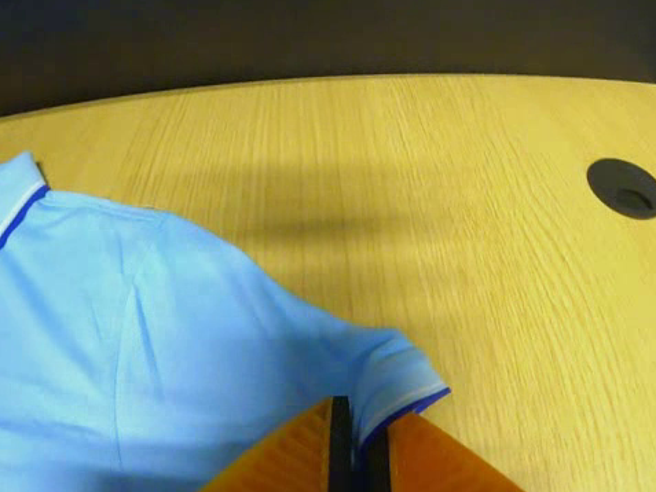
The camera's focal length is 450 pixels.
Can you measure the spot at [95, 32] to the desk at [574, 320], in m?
The distance is about 0.320 m.
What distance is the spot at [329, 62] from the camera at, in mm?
Approximately 272 mm.
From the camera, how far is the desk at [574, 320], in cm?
About 16.3 cm from the camera.
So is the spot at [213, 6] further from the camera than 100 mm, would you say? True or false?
True
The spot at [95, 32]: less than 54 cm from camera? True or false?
True
